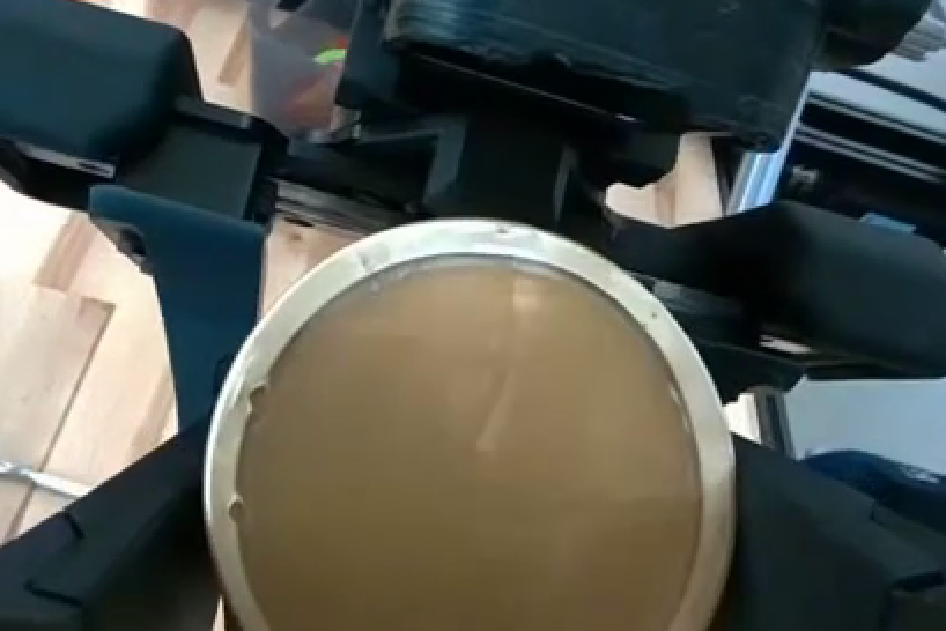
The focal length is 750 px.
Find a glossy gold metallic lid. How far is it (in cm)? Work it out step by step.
Position in the image: (470, 465)
Opposite edges: (209, 471), (732, 471)
Size in the image = 732 - 209 = 523 px
Physical size: about 5.7 cm
Depth = focal length * physical size / size in the image = 750 * 5.7 / 523 = 8.2 cm
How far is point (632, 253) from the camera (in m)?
0.15
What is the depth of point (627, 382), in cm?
8.2
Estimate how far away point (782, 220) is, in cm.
13.8
